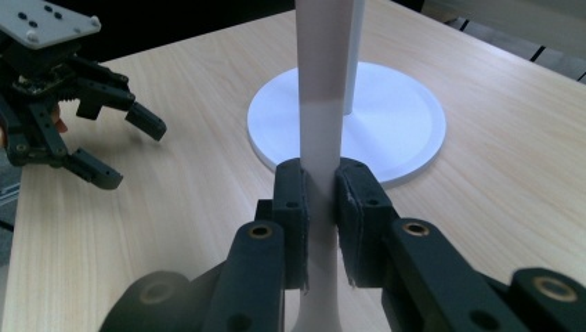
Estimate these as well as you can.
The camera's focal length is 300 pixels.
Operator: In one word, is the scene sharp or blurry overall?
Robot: Sharp
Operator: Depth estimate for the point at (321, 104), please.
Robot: 8.6cm
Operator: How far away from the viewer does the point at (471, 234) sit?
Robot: 23.4cm
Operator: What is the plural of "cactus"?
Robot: The plural of "cactus" is "cacti" or "cactuses".
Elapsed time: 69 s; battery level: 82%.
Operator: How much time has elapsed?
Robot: The elapsed time is 69 seconds.
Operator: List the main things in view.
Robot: Black grippers, white upright object, round white base, wooden table
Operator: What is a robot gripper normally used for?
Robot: It is used to grasp, hold and move objects.
